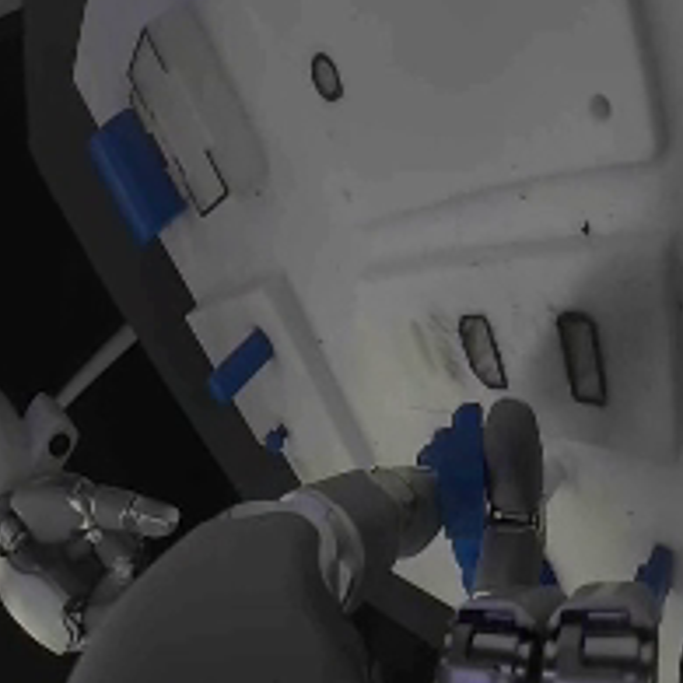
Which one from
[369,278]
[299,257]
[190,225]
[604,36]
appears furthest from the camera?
[190,225]

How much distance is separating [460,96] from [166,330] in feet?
1.53

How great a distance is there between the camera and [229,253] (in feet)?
0.93

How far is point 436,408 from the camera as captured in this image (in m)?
0.19

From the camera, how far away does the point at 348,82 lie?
0.468 feet

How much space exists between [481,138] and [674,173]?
0.05 metres

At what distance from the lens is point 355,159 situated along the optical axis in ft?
0.51

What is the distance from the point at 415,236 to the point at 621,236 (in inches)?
2.89

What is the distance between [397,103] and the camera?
0.434 ft

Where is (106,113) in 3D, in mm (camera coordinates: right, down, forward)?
(-160, -134, 314)

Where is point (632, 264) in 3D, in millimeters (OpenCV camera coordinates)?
(65, -18, 99)

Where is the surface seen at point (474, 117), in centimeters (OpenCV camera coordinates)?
(3.1, -4.6, 11.6)

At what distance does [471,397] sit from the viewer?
0.17 m

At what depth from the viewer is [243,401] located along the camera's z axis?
1.188 ft

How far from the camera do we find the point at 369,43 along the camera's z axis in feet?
0.42

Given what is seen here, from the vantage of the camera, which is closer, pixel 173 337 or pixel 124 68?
pixel 124 68

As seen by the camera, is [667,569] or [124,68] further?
[124,68]

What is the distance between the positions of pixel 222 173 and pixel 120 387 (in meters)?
1.23

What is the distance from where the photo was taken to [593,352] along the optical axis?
0.384 feet

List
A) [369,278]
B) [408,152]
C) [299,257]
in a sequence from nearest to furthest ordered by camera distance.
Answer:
[408,152], [369,278], [299,257]

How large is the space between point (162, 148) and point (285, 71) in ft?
0.41

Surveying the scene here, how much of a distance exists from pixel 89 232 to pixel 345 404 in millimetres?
462

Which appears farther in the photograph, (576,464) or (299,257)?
(299,257)
